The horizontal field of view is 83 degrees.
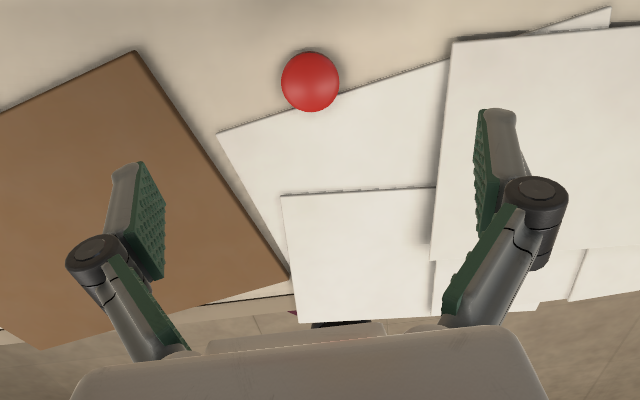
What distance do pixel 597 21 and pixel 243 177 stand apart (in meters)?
0.241

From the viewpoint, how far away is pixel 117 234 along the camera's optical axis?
117mm

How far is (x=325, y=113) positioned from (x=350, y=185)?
2.45 inches

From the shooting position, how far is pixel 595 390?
7.272ft

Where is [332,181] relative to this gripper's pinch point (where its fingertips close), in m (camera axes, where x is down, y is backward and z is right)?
(0.004, -0.116, 0.014)

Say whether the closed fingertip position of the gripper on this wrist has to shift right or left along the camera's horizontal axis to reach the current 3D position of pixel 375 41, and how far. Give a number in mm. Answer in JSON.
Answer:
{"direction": "right", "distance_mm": 37}

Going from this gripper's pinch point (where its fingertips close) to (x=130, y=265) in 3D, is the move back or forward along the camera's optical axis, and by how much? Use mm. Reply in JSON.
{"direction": "back", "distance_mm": 40}

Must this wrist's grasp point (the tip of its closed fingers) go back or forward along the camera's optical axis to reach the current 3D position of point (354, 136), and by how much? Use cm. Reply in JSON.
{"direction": "forward", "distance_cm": 9.3}

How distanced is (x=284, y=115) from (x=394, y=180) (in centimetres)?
9.7

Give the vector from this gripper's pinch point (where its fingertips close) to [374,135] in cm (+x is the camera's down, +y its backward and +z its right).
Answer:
(-2.7, -9.3, 4.2)

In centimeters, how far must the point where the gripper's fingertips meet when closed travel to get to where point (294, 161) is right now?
10.6

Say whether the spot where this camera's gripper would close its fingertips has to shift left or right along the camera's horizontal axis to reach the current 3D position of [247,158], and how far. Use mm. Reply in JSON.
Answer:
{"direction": "left", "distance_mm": 47}

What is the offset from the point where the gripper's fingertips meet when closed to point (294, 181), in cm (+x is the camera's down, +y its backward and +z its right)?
(0.4, -11.5, -1.5)

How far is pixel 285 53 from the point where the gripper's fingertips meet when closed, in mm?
95

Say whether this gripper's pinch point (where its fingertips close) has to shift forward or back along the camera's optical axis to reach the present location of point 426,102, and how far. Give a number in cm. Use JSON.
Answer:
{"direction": "forward", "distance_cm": 8.0}

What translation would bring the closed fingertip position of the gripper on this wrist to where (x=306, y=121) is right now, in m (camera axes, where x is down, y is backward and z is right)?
(-0.035, -0.085, -0.005)

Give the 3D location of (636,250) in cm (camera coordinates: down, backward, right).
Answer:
(4.5, -32.1, 28.0)

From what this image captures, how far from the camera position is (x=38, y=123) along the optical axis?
23.3 cm

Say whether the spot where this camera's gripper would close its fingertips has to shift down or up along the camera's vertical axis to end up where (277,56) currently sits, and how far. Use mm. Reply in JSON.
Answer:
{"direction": "up", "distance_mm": 69}

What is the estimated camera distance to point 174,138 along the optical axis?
24.2cm
